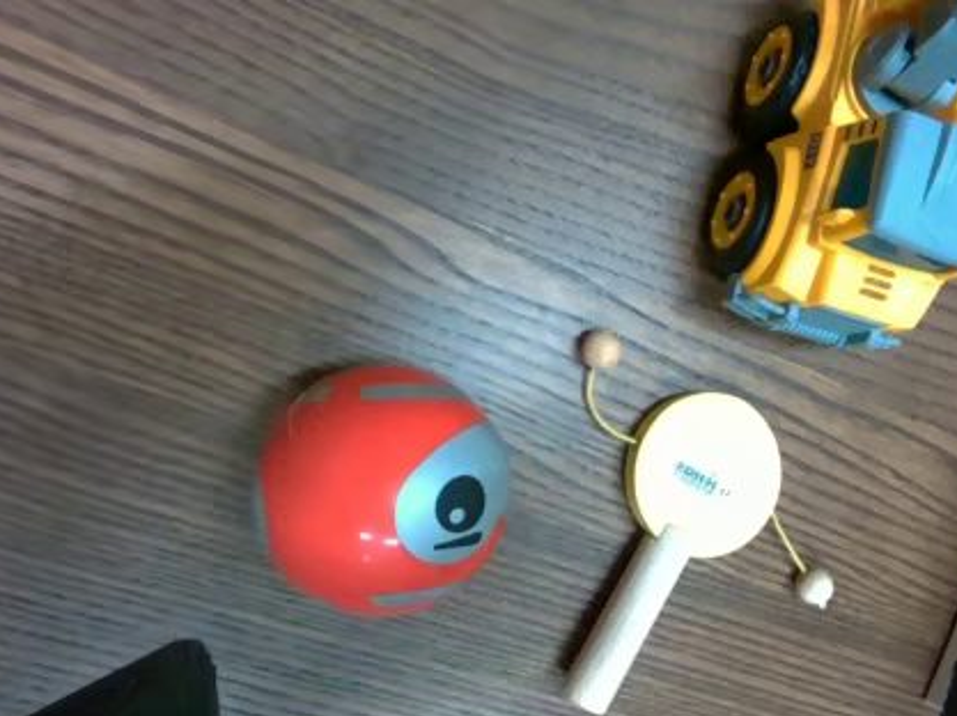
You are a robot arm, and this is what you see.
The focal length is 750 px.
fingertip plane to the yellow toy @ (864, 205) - 4 in.
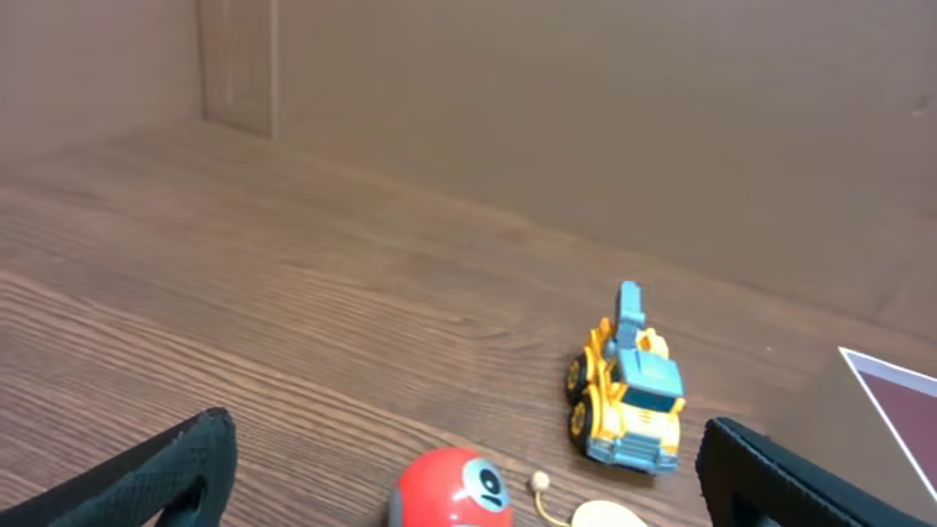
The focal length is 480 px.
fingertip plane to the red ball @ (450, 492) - 3 in.
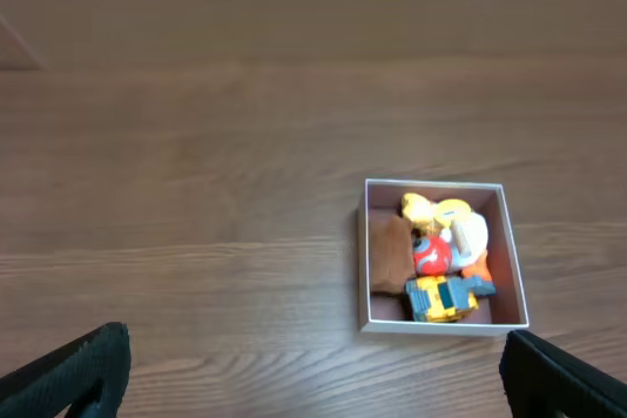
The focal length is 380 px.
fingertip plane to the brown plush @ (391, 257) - 13 in.
